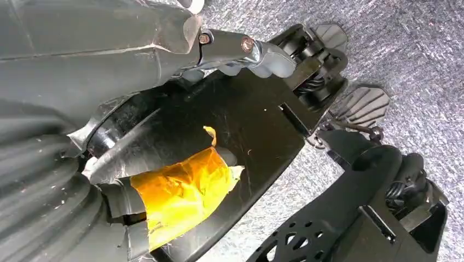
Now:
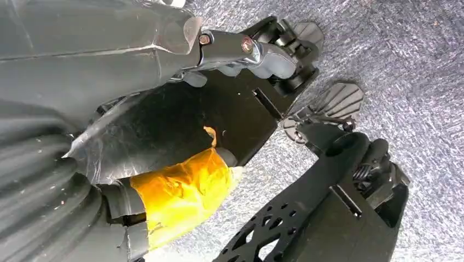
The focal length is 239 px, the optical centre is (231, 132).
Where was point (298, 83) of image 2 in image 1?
[325, 94]
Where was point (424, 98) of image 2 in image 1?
[459, 103]
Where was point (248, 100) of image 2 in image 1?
[274, 116]
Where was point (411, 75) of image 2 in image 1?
[443, 79]
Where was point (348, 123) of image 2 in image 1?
[376, 132]
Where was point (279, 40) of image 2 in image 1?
[306, 50]
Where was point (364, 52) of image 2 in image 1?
[391, 54]
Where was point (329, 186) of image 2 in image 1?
[359, 206]
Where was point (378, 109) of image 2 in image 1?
[405, 115]
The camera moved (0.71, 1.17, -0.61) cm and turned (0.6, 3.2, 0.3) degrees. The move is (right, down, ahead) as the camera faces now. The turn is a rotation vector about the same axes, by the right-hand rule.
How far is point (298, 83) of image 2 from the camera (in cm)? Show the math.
In image 1: (325, 94)
Lens distortion: small
With the camera's turn undone = (325, 94) rotated by (-0.6, -3.2, -0.3) degrees = (310, 97)
Shift in y = 97 - 83 = 14 px
Pixels from centre = 97 - 132 = -35 px
Depth = (focal length * move down - pixels from centre * move ahead) / shift = (239 * 1.17 - (-35) * (-0.61)) / 14 = (279.63 - 21.35) / 14 = 258.28 / 14 = 18.4 cm
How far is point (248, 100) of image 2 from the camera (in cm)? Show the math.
In image 1: (274, 116)
Lens distortion: small
With the camera's turn undone = (274, 116) rotated by (-0.6, -3.2, -0.3) degrees = (260, 118)
Shift in y = 118 - 100 = 18 px
Pixels from centre = 118 - 132 = -14 px
Depth = (focal length * move down - pixels from centre * move ahead) / shift = (239 * 1.17 - (-14) * (-0.61)) / 18 = (279.63 - 8.54) / 18 = 271.09 / 18 = 15.1 cm
